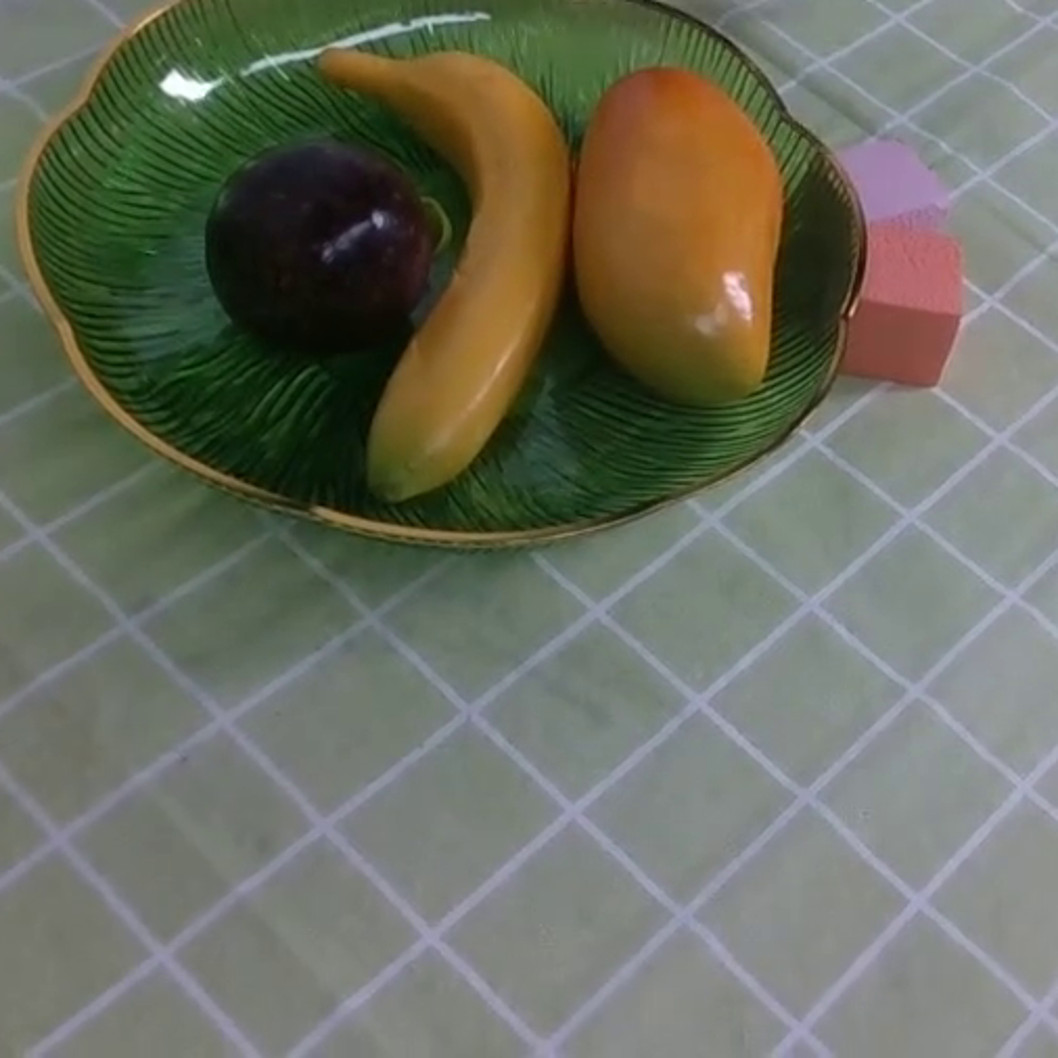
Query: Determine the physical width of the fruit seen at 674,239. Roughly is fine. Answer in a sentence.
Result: A grasp on the fruit seen at 674,239 requires a jaw opening of about 58 mm.
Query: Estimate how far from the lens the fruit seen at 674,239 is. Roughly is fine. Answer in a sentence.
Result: Looking through the camera, the fruit seen at 674,239 is about 527 mm away.
